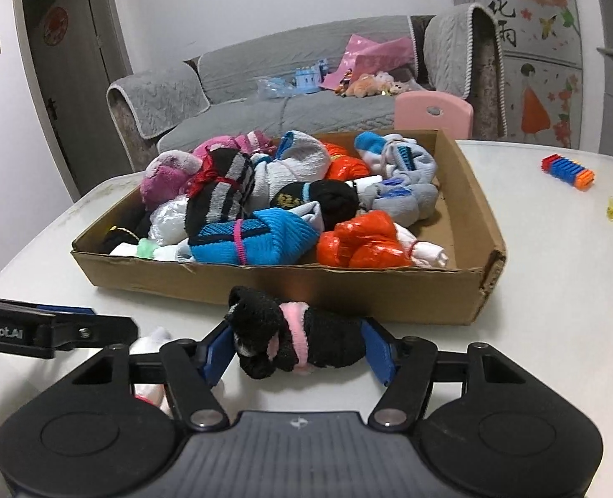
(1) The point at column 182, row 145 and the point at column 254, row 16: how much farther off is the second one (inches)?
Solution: 7.0 inches
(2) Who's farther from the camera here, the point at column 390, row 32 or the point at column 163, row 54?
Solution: The point at column 163, row 54
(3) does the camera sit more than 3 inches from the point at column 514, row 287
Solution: Yes
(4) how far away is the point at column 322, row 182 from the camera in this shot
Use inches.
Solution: 9.2 inches
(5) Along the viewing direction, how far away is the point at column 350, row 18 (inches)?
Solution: 50.3 inches
